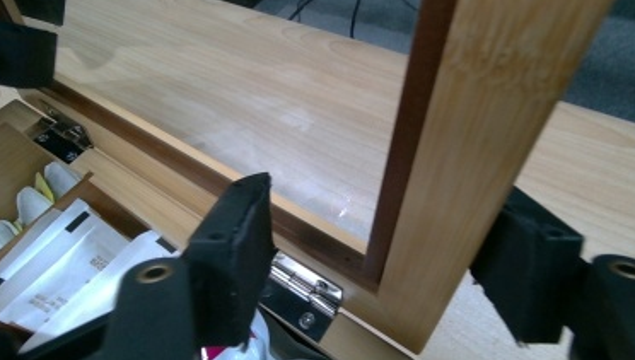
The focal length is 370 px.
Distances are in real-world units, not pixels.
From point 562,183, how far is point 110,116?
240mm

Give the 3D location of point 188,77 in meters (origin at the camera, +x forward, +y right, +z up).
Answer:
(0.305, -0.105, 0.084)

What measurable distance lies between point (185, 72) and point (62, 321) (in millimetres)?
212

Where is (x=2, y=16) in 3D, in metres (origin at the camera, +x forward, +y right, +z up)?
(0.182, -0.150, 0.079)

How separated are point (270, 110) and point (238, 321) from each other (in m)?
0.215

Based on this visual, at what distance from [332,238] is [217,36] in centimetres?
27.8

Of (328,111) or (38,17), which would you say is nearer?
(38,17)

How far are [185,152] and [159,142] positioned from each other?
13 mm

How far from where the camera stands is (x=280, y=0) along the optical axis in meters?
1.513

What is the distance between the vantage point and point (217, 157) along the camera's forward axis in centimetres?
25.5

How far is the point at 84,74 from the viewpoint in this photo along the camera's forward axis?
1.066ft

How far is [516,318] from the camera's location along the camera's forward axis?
0.236ft

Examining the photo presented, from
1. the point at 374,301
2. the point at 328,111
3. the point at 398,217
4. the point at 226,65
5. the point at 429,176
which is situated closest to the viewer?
the point at 429,176

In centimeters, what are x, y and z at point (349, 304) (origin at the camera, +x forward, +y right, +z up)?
(11.7, 1.0, -3.9)

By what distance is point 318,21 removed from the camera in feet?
4.608

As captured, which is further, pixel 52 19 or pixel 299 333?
pixel 52 19

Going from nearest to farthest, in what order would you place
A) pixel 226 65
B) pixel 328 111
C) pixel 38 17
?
pixel 38 17, pixel 328 111, pixel 226 65

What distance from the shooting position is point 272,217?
0.100 m

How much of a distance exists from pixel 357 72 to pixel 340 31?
1170mm

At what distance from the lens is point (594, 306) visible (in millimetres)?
61

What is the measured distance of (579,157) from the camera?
0.220 metres

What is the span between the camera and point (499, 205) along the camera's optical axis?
0.060m
